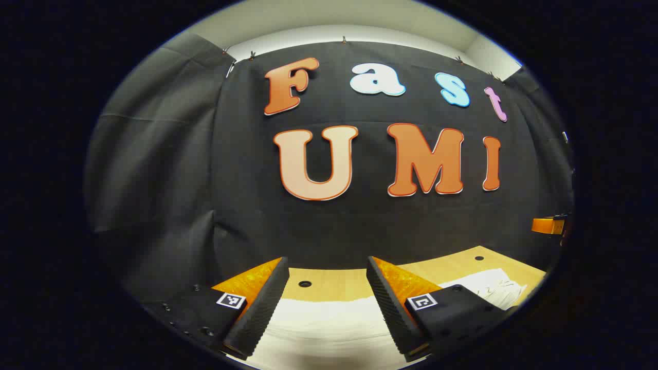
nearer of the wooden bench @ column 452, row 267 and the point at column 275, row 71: wooden bench @ column 452, row 267
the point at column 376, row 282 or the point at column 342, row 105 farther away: point at column 342, row 105
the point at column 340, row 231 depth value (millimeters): 650
